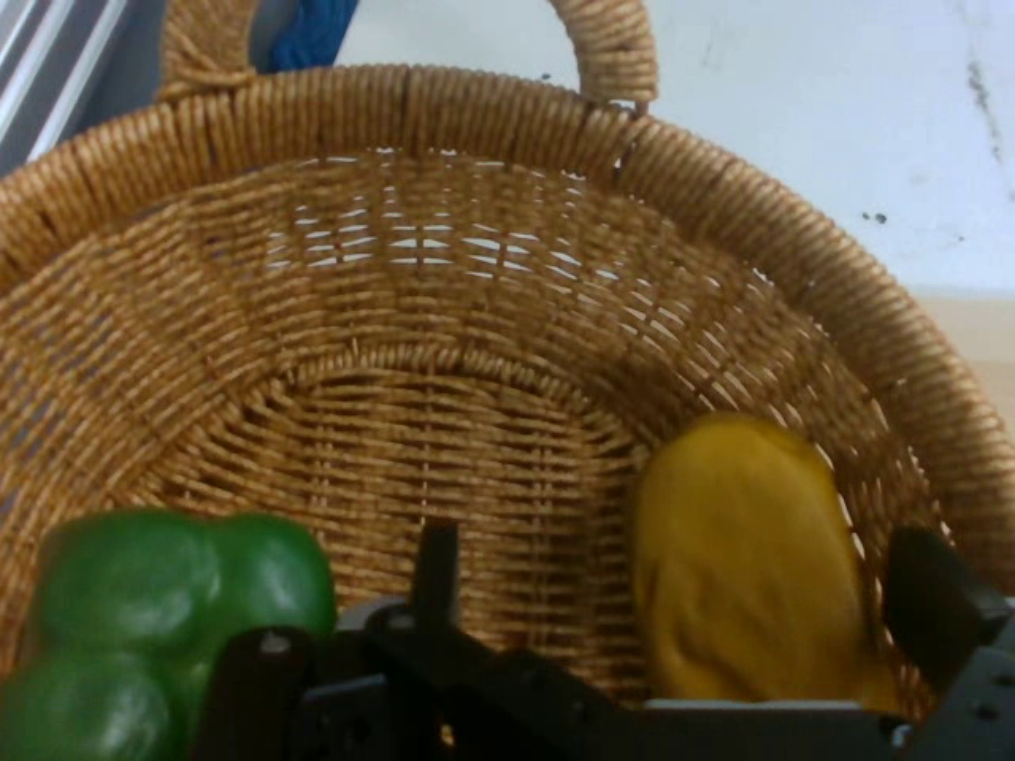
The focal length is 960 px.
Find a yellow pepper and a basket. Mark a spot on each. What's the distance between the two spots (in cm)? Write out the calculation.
Yellow pepper: pixel (746, 557), depth ≈ 19.6 cm
Basket: pixel (476, 237), depth ≈ 25.0 cm
Gap across the image ≈ 9.3 cm
Depth gap = 25.0 - 19.6 = 5.4 cm
Straight-line distance = √(gap across the image² + depth gap²) = √(9.3² + 5.4²) = 10.8 cm
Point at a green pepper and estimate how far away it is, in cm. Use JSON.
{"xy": [143, 628], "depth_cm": 16.6}
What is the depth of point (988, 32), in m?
0.338
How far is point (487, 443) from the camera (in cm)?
26.2
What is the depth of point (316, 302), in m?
0.262
